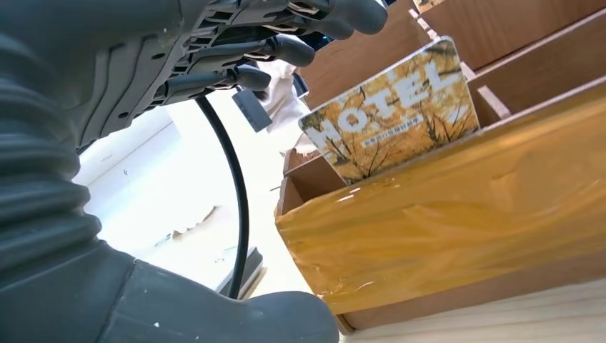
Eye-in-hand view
the spot at pixel 577,81 z distance from camera (metres)	0.116
